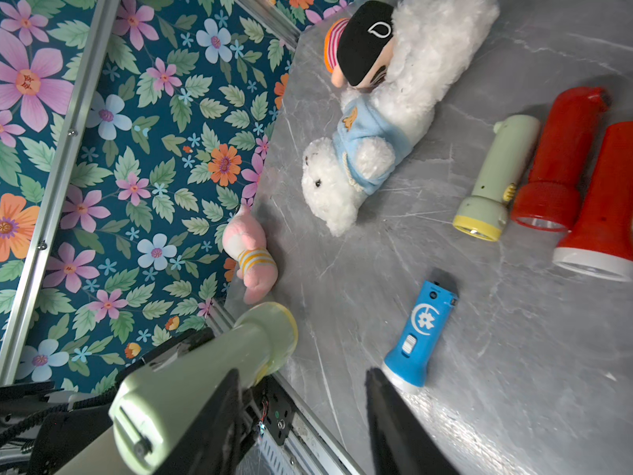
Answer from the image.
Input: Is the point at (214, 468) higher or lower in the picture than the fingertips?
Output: Lower
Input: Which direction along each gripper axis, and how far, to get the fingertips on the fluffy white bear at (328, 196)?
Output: 4.3 centimetres right / 4.1 centimetres down / 29.9 centimetres forward
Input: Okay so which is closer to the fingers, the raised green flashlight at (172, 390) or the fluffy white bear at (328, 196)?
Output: The raised green flashlight
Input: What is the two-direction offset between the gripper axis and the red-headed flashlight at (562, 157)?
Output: 23.3 centimetres right / 3.7 centimetres up
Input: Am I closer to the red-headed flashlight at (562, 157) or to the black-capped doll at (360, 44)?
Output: The red-headed flashlight
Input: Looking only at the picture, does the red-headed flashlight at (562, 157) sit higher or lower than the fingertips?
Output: Higher
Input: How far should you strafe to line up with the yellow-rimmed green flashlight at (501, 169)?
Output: 20.5 centimetres right
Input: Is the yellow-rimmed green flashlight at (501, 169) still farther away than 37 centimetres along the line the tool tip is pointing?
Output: Nope
